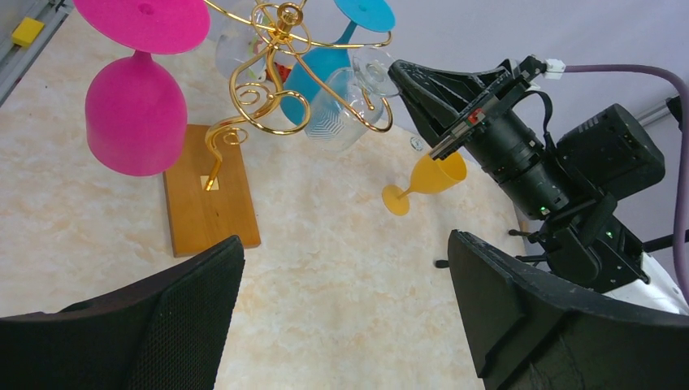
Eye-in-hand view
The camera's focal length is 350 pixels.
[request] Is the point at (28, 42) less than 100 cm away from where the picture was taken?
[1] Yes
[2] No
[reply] 1
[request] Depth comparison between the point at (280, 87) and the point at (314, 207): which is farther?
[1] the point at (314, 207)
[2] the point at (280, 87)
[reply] 1
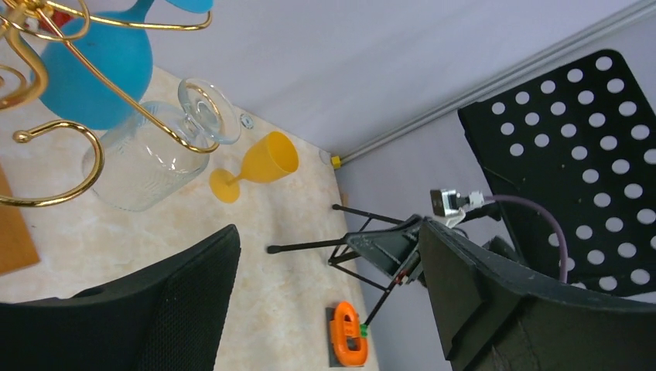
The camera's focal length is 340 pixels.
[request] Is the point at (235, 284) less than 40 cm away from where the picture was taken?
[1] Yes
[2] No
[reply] 2
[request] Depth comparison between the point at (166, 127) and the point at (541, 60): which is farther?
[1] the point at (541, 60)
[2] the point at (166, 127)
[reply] 1
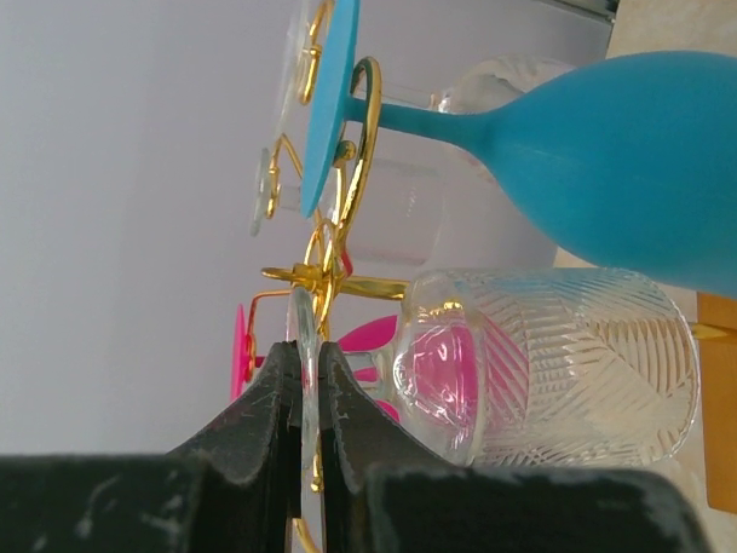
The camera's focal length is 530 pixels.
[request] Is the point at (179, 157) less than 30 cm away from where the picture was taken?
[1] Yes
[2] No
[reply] 2
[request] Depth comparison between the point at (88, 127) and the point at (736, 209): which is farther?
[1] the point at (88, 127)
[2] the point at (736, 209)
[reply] 1
